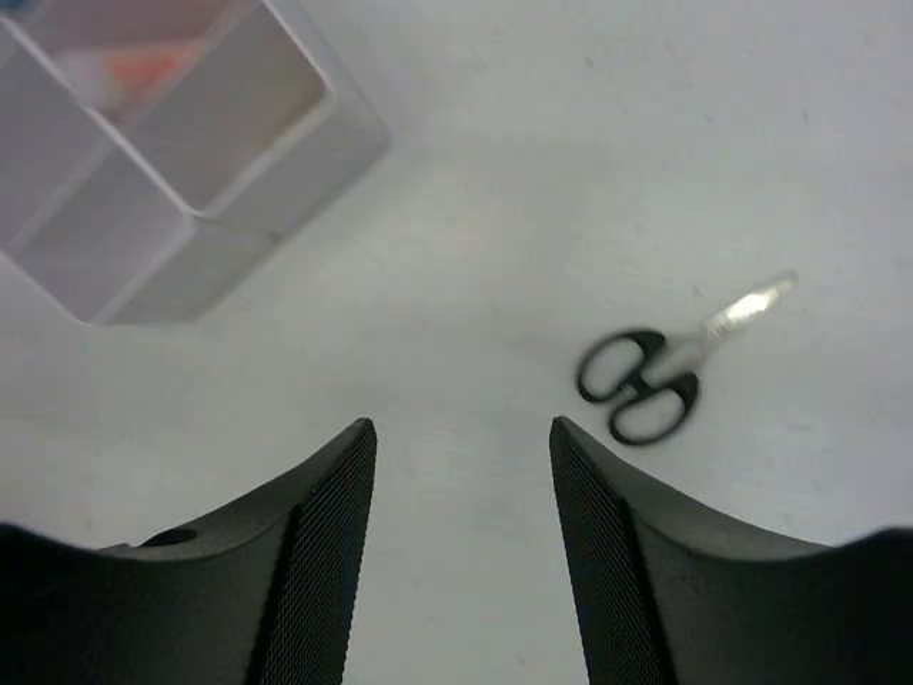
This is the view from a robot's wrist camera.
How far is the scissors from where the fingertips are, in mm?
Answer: 170 millimeters
